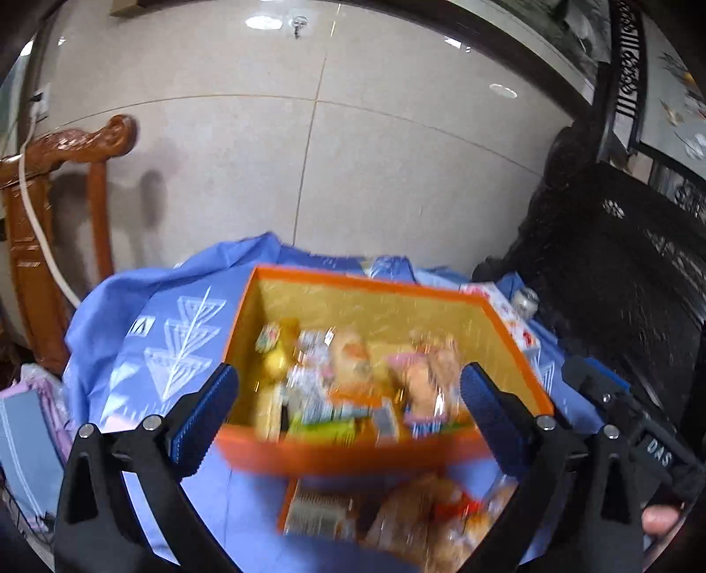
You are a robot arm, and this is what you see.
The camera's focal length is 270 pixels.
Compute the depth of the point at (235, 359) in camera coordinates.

The point at (235, 359) is at a depth of 235 millimeters.

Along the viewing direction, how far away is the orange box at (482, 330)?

The image puts the orange box at (482, 330) at a depth of 367 millimeters.

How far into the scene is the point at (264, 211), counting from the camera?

The point at (264, 211) has a depth from the camera of 458 millimeters.

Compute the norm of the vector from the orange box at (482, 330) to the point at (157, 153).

The orange box at (482, 330) and the point at (157, 153) are 618 millimeters apart.

